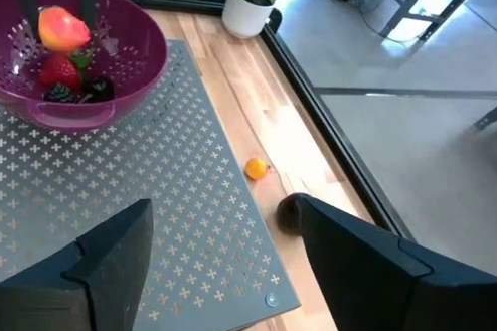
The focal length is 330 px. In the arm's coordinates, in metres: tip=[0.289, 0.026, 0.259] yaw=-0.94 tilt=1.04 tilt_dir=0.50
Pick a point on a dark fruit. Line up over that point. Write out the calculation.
Dark fruit: pixel (93, 86)
Going straight down, the gripper lands at: (173, 316)
Error right in the image ≈ -0.084 m
Error up in the image ≈ 0.172 m
Image right, in the arm's axes = (cos(yaw), sin(yaw)) = (cos(-0.94), sin(-0.94)) = (0.590, -0.808)
Image up, in the arm's axes = (-sin(yaw), cos(yaw)) = (0.808, 0.590)
Move = error right × image right + error up × image up = -0.084 × (0.590, -0.808) + 0.172 × (0.808, 0.590) = (0.089, 0.169) m
Target = tip + move = (0.289, 0.026) + (0.089, 0.169) = (0.378, 0.195) m
Distance to move = √(0.089² + 0.169²) = 0.191 m
Lined up before moving (within 0.02 m)? 0.191 ≥ 0.02, so no
